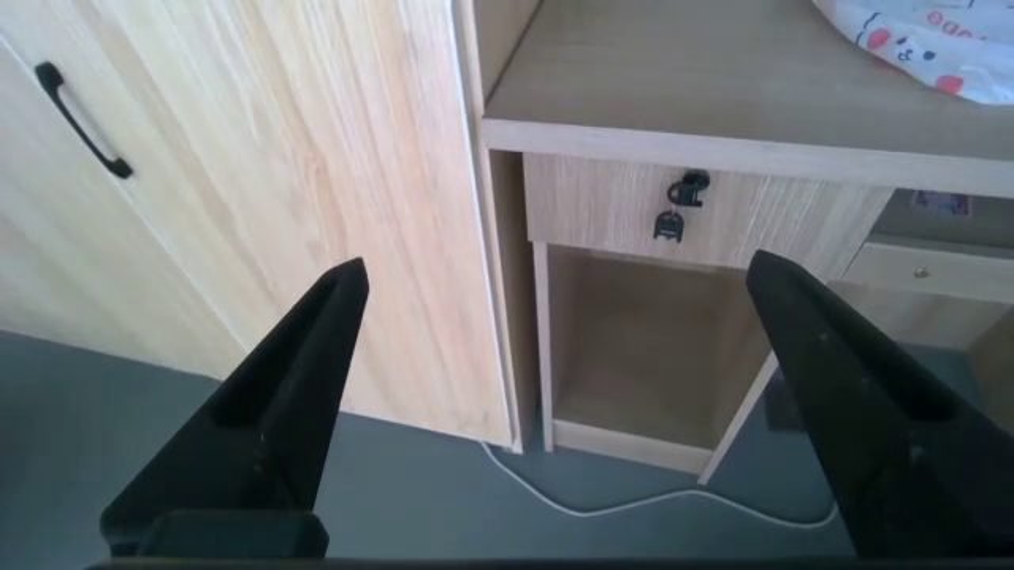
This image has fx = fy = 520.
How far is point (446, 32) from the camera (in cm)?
36.5
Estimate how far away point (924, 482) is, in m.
0.074
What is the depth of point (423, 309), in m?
0.628
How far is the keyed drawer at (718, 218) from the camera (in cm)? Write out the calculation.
True size ≈ 28.9 cm
Opposite edges: (527, 200), (867, 233)
Size in the image = sqrt((867 - 527)^2 + (233 - 200)^2) = 342 px
Depth = focal length * true size / size in the image = 520 * 28.9 / 342 = 43.9 cm
